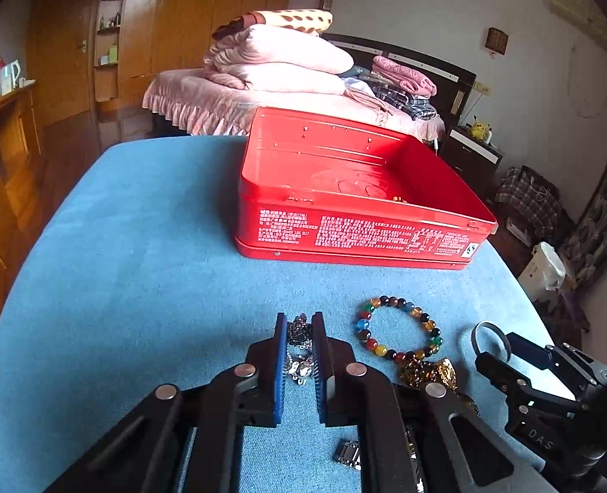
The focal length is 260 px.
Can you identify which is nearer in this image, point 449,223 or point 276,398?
point 276,398

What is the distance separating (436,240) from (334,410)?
19.2 centimetres

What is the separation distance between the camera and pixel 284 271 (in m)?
0.202

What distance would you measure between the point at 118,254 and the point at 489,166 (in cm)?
225.1

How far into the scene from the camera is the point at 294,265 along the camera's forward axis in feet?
0.687

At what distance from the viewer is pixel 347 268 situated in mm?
218

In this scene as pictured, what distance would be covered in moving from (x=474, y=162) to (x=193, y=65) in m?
3.267

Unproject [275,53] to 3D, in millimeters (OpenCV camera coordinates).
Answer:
(-112, -807, 854)

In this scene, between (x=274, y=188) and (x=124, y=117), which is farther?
(x=124, y=117)

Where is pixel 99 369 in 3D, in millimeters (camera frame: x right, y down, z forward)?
(-128, 76, 111)

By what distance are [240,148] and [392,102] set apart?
5.209 ft

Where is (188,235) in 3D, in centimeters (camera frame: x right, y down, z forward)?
(-10.0, -1.0, 21.1)

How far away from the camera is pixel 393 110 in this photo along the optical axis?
53.85 inches

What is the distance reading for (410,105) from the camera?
144.4 centimetres

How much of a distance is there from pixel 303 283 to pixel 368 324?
0.059 m

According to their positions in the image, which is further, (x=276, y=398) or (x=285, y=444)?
(x=285, y=444)

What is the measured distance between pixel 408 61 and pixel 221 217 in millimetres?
2740

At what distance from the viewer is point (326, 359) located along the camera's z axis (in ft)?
0.266

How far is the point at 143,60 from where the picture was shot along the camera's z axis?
1.972 meters

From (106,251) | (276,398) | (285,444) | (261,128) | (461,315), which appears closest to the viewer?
(276,398)

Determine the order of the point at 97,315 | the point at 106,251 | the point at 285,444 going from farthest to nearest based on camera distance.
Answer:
the point at 106,251 > the point at 97,315 > the point at 285,444

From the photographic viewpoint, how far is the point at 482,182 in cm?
169.2

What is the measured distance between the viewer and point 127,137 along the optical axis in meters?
1.787
